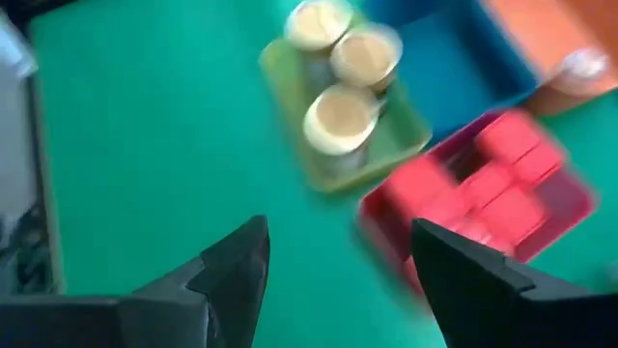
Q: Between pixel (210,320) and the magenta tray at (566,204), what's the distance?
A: The direct distance between pixel (210,320) and the magenta tray at (566,204) works out to 0.328 m.
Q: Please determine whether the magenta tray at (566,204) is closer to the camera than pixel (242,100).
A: Yep
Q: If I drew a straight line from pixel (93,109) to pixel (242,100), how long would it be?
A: The Euclidean distance from pixel (93,109) to pixel (242,100) measures 0.219 m.
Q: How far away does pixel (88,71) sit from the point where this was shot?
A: Pixel (88,71) has a depth from the camera of 0.458 m.
